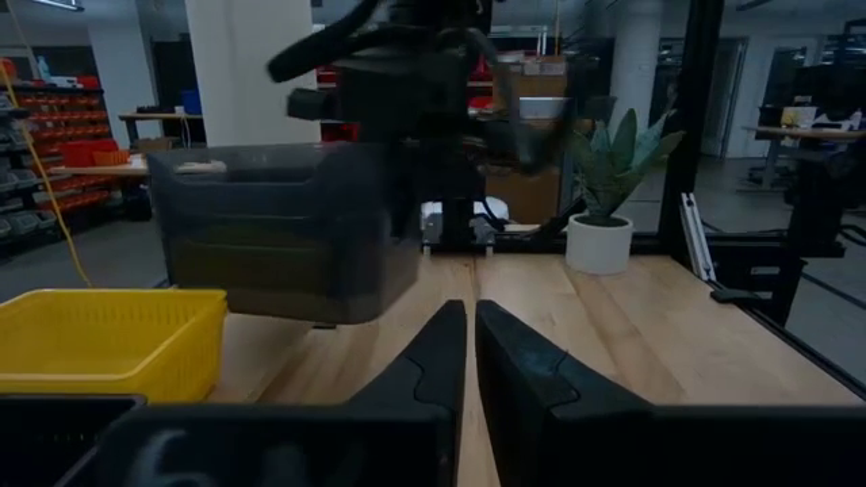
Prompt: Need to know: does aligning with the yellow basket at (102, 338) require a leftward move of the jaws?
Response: yes

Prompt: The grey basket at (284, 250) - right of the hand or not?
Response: no

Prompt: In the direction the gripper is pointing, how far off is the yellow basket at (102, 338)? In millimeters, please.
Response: 205 millimeters

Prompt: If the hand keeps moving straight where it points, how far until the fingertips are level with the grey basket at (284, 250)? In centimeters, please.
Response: 20.8 centimeters

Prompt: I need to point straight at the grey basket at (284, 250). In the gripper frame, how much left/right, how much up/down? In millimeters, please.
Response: left: 124 millimeters; down: 58 millimeters

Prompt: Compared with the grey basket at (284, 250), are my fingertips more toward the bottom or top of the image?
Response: bottom

